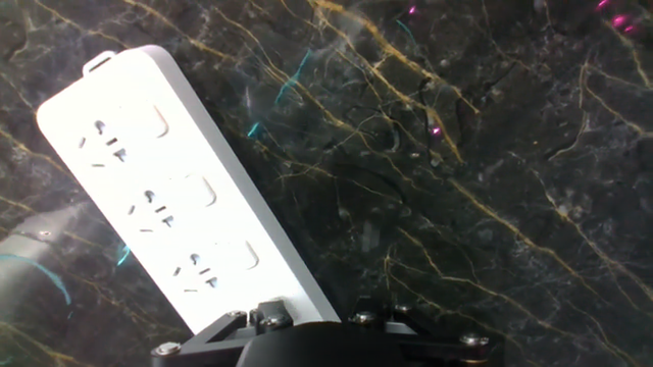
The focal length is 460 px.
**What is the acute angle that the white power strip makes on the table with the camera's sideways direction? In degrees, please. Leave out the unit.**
62

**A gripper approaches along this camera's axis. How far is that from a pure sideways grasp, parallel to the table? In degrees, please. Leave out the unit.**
69

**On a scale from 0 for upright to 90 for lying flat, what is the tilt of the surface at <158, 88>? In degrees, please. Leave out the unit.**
88

